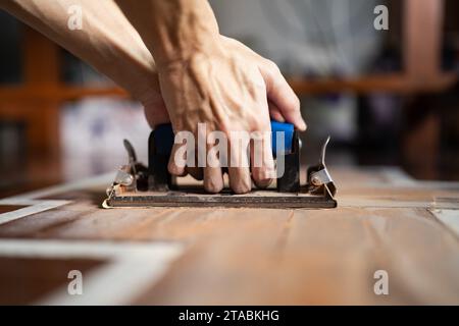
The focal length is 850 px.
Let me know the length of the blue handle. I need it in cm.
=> 12.4 centimeters.
